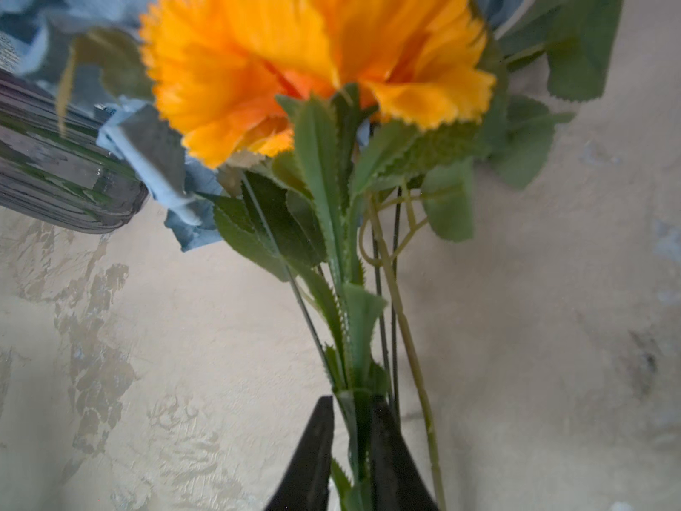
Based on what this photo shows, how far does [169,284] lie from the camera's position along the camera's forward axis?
0.233m

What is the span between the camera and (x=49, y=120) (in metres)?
0.212

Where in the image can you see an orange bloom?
[313, 66]

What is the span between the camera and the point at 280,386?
0.169 meters

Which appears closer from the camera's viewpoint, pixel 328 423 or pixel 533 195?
pixel 328 423

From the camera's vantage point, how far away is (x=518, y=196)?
0.128 m

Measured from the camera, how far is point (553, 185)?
0.403 ft

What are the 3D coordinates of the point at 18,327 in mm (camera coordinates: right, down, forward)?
(-371, 77, 348)

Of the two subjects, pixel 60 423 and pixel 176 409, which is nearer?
pixel 176 409

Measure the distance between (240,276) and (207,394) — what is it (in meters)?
0.075

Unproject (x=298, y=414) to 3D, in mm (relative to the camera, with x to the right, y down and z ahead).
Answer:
(-23, 82, 160)

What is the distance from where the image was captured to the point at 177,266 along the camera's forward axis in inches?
9.16

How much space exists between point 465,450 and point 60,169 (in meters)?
0.313

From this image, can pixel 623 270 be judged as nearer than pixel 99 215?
Yes

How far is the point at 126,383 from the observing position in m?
0.235

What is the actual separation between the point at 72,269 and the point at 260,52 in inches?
14.50

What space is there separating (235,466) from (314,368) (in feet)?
0.248

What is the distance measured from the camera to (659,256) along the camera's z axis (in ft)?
0.338
